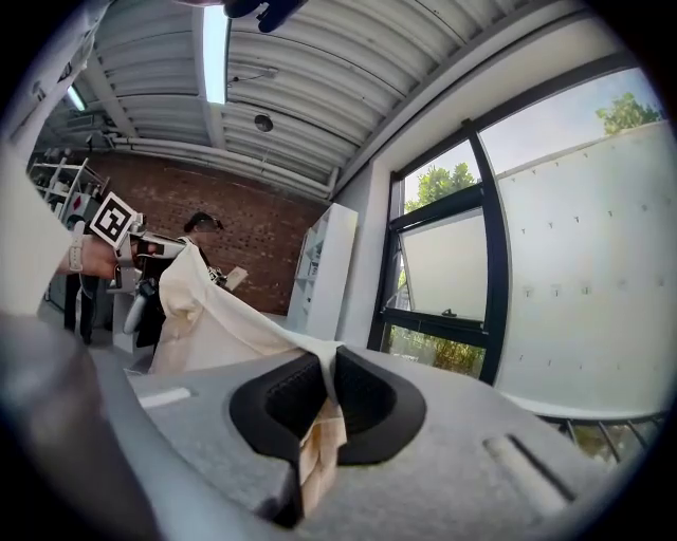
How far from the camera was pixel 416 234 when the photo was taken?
4.224 ft

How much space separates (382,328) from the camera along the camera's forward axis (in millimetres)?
1338

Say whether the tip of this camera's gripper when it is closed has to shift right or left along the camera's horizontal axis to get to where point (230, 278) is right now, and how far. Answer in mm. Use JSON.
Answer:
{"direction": "left", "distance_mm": 908}

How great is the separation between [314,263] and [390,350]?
102.2 cm

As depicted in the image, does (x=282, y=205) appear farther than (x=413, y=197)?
Yes

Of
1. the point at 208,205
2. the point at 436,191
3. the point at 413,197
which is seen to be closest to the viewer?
the point at 436,191

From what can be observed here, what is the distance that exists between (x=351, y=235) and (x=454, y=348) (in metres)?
1.11

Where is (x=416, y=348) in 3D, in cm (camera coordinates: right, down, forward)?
(59.8, 60.3, 103.9)

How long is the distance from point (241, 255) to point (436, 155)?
2.41m

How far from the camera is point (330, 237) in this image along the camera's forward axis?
49.53 inches

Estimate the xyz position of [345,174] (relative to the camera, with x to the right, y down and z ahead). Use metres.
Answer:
(0.130, -1.210, 1.927)

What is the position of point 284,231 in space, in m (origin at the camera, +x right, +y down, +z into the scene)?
(-0.718, -0.490, 2.148)

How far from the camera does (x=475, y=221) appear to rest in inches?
32.17

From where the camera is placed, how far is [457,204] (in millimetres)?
883

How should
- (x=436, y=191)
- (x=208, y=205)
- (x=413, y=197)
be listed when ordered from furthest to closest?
(x=208, y=205) > (x=413, y=197) > (x=436, y=191)

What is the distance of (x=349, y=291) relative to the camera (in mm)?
1315

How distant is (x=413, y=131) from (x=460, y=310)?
143.8cm

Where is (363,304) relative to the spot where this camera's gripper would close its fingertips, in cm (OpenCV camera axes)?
(24.0, 26.5, 120.0)

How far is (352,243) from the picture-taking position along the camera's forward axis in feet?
4.38

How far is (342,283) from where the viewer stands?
1266mm

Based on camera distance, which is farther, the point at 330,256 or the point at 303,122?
the point at 303,122

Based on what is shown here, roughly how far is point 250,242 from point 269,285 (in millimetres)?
630

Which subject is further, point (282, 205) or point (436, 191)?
point (282, 205)

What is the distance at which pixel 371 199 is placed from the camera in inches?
56.23

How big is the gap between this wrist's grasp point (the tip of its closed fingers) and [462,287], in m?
1.07

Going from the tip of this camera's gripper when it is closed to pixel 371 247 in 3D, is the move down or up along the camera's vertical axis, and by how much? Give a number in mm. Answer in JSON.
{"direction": "up", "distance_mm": 223}

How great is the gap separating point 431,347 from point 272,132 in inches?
106.38
